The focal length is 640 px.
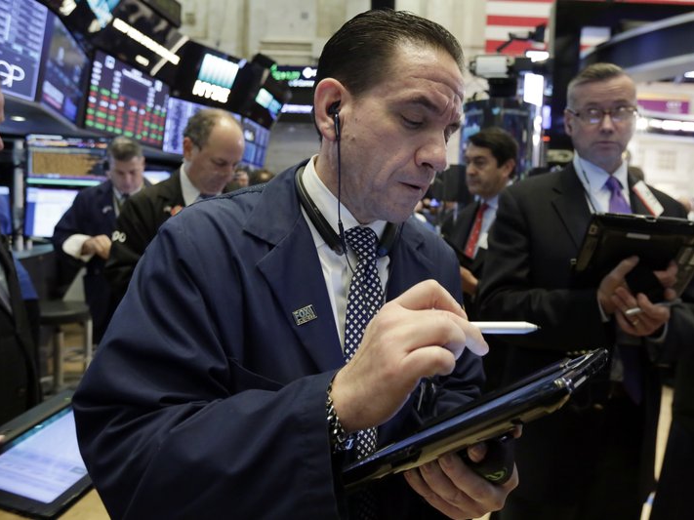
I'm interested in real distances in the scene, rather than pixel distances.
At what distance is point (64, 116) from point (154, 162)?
3598 millimetres

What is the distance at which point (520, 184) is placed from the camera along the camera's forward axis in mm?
2317

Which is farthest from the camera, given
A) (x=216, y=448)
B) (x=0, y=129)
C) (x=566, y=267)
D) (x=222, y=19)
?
(x=222, y=19)

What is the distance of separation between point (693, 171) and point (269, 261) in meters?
14.4

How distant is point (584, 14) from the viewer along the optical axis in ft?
15.4

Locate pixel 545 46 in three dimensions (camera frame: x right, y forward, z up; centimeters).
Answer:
(326, 1056, 352)

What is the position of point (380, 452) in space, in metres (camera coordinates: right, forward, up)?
(0.04, 0.87, -0.26)

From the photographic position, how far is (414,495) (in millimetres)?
1183

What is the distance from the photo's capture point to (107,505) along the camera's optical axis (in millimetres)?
938

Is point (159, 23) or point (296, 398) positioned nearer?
point (296, 398)

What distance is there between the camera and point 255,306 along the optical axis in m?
1.05

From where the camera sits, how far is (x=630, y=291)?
2.00 m

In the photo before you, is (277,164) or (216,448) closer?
(216,448)

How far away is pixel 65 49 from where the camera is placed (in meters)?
4.69

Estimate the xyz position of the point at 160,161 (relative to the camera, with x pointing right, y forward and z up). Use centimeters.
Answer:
(-251, 858, 133)

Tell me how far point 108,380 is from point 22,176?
5.42m

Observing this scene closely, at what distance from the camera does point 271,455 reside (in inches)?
33.7

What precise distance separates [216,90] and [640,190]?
6.14m

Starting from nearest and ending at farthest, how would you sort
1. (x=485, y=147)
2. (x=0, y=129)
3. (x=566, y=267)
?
(x=566, y=267) → (x=485, y=147) → (x=0, y=129)

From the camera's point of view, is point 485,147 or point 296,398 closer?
point 296,398

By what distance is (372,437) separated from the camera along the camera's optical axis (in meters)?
1.11

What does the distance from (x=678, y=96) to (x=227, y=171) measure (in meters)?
12.4

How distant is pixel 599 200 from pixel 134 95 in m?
5.12
